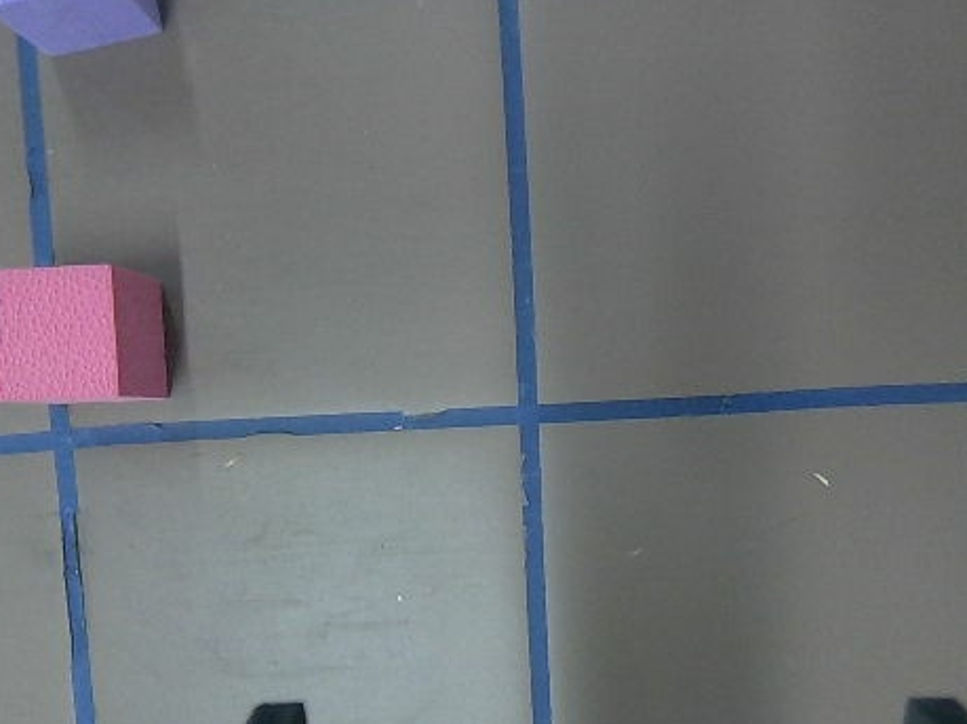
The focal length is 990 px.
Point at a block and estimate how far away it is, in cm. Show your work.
Pixel: (74, 335)
Edges: (70, 265), (77, 400)
Apparent size = sqrt((77 - 70)^2 + (400 - 265)^2) = 135 px
True size: about 5.9 cm
Distance from the camera = focal length * true size / apparent size = 990 * 5.9 / 135 = 43.3 cm
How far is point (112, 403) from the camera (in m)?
0.499
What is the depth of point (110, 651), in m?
0.511
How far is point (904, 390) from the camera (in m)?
0.492
